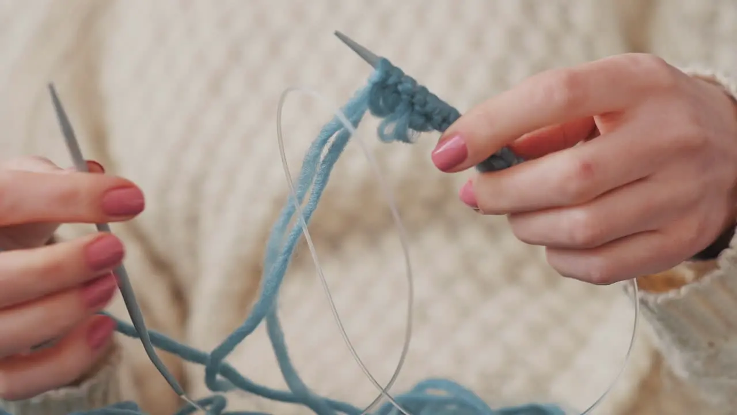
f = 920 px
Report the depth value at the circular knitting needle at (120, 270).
33.0 cm
